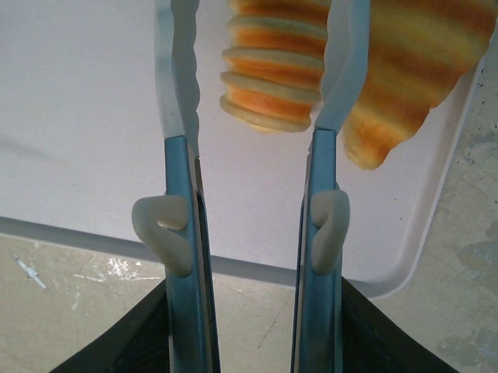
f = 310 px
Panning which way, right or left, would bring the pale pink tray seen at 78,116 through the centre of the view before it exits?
left
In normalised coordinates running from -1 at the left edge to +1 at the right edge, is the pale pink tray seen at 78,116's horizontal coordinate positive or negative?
negative
